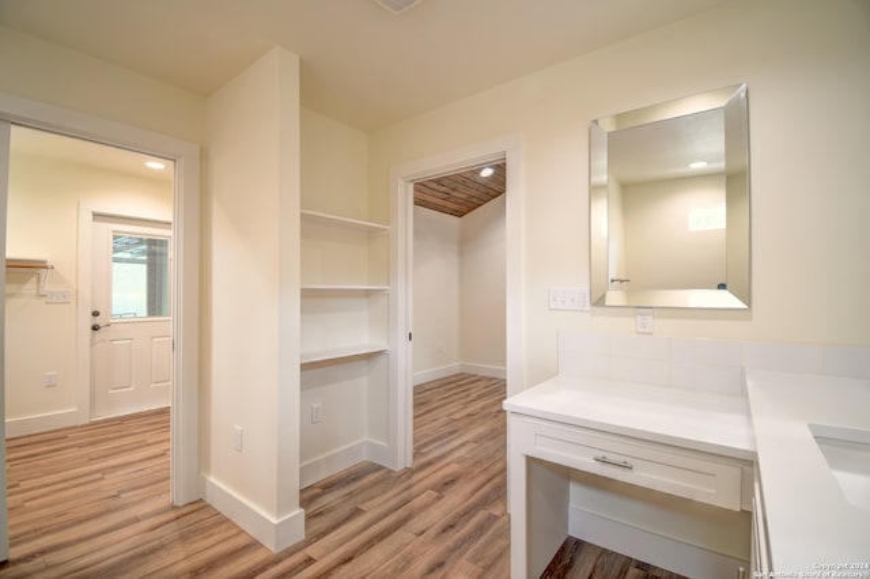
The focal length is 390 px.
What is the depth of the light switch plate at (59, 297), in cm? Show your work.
Edge pixels: (44, 296), (71, 296)
Physical size ~ 24.4 cm
Size in pixels = 71 - 44 = 27 px
Distance = focal length * physical size / size in pixels = 390 * 24.4 / 27 = 352.4 cm
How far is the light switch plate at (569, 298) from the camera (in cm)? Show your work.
Edge pixels: (548, 299), (589, 299)
Physical size ~ 21.3 cm
Size in pixels = 589 - 548 = 41 px
Distance = focal length * physical size / size in pixels = 390 * 21.3 / 41 = 202.6 cm
